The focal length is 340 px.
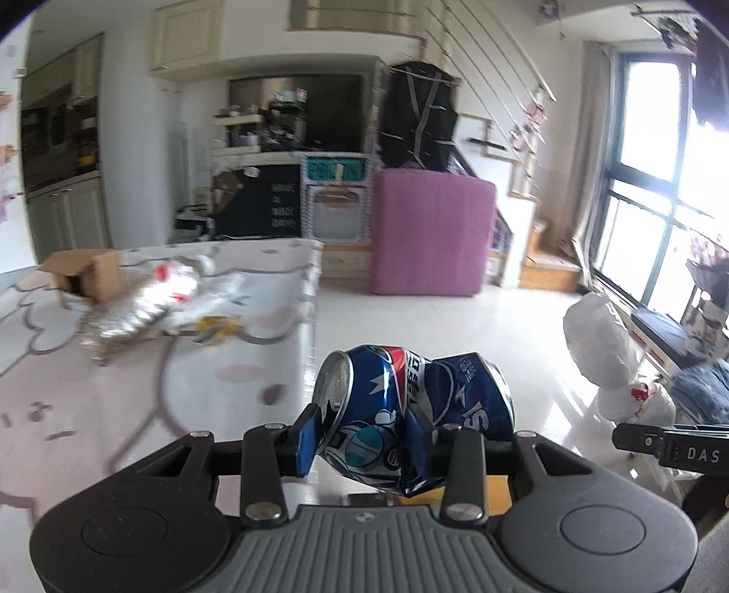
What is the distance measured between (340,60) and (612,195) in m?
2.286

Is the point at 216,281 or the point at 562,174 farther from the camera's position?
the point at 562,174

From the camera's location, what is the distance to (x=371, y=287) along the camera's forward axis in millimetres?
2081

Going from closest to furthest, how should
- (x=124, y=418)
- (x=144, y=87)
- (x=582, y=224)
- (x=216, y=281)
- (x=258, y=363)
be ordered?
1. (x=124, y=418)
2. (x=258, y=363)
3. (x=216, y=281)
4. (x=144, y=87)
5. (x=582, y=224)

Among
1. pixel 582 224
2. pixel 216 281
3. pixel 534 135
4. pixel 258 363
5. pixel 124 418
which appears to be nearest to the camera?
pixel 124 418

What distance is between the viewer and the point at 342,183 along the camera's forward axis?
1.886 meters

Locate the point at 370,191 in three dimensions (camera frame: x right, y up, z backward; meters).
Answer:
(0.033, 0.848, -1.930)

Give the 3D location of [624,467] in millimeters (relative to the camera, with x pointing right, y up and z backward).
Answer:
(1077, -558, -1024)

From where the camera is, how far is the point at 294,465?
0.095m

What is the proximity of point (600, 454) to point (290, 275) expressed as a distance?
1.376 m

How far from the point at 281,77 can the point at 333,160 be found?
0.845 m

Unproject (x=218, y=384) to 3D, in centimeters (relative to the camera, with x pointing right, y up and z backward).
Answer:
(-13.4, -4.8, -29.2)

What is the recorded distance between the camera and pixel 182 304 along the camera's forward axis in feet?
1.215

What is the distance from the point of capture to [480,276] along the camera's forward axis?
2077 mm

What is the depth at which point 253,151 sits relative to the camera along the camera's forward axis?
1.818 metres

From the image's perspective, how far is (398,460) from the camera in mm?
126

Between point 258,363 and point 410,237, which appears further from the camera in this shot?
point 410,237

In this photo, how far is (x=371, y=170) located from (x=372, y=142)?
173 millimetres

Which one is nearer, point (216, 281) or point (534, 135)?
point (216, 281)

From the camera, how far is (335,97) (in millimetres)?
1950

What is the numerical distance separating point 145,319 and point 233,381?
0.471 feet

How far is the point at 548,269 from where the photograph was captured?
2.297m

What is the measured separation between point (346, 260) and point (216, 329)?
189.4cm
